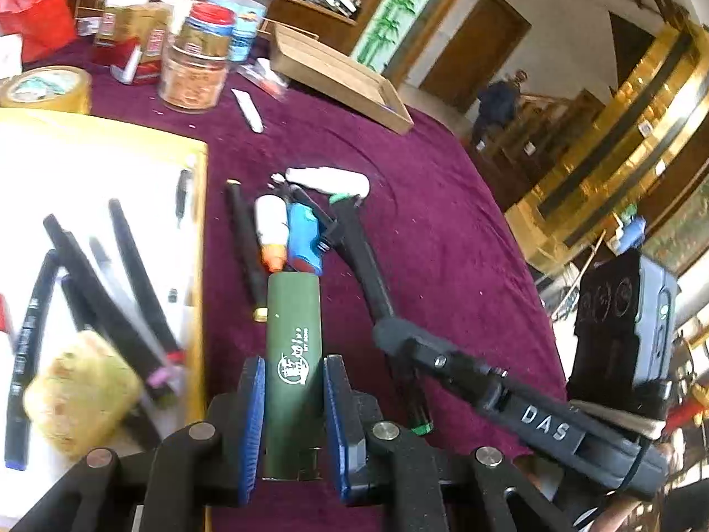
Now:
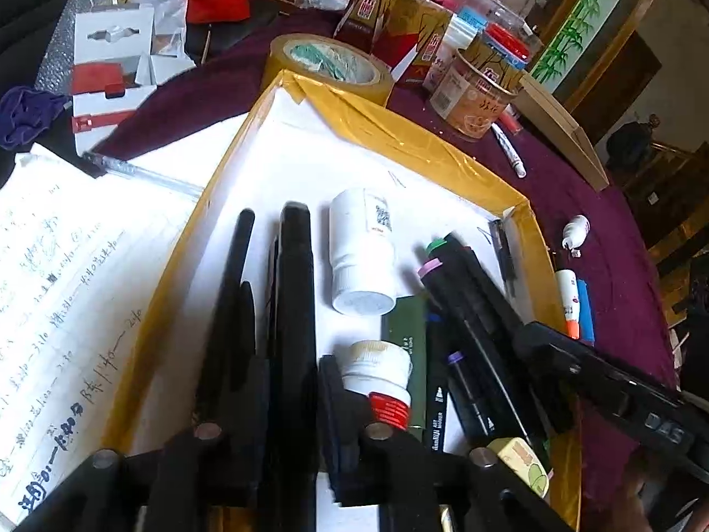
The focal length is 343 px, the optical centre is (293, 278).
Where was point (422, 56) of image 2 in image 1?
[148, 53]
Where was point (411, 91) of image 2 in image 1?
[148, 85]
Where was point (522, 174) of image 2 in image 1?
[258, 129]
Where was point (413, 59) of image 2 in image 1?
[139, 58]
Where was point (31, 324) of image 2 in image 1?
out of view
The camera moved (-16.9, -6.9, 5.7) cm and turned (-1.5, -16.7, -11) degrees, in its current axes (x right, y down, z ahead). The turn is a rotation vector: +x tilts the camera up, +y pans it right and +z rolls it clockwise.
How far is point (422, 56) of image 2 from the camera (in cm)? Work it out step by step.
Same point in image 1: (148, 53)
Lens distortion: too large to triangulate
Estimated depth ≈ 30.6 cm
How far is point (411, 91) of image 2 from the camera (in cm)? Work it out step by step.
Same point in image 1: (148, 85)
Lens distortion: too large to triangulate
Estimated depth ≈ 34.8 cm
